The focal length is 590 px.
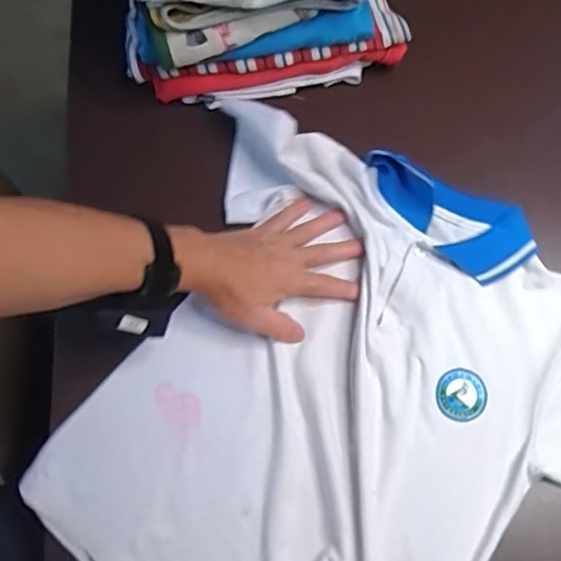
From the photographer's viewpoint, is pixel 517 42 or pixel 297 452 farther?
pixel 517 42

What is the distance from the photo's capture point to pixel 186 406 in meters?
0.602

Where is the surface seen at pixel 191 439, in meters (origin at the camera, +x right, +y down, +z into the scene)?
(-0.087, 0.158, 0.592)

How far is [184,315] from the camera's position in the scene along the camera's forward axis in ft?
2.062

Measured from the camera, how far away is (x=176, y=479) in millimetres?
580

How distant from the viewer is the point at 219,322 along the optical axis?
624mm

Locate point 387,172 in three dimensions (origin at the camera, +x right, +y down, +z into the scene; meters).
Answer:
(0.115, -0.116, 0.634)

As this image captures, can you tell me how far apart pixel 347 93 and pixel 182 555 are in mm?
539

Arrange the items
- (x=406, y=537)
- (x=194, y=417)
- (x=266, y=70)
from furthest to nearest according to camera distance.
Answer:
1. (x=266, y=70)
2. (x=194, y=417)
3. (x=406, y=537)

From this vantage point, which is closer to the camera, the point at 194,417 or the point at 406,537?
the point at 406,537

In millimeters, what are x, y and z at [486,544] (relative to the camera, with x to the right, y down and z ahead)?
(191, 245, 529)

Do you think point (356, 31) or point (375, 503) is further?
point (356, 31)

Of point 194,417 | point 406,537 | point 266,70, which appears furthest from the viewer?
point 266,70

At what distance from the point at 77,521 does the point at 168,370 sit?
162mm

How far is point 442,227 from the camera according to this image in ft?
2.101

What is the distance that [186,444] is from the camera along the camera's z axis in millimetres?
591

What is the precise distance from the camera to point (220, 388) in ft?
1.981

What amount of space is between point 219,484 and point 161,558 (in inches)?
3.25

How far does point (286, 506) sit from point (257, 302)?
0.642 ft

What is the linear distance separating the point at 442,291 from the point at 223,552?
338mm

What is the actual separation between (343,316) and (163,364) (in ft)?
0.623

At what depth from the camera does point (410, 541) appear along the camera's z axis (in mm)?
533

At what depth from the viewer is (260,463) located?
1.887ft
